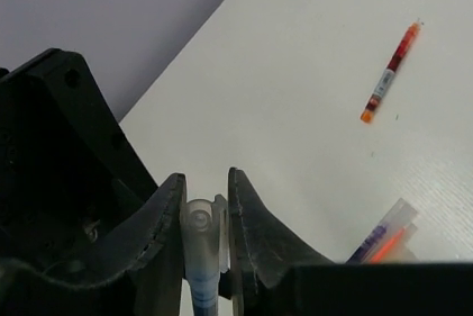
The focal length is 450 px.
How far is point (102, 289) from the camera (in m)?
0.04
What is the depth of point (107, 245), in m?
0.09
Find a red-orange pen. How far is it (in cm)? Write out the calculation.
Position in the image: (412, 33)
Endpoints: (364, 121), (417, 21)
Apparent span = √((417 − 364)² + (121 − 21)²) = 113 px
Actual span ≈ 12.0 cm
Distance from the camera = focal length × actual span / apparent span = 450 × 12.0 / 113 = 47.8 cm
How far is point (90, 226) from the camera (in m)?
0.20
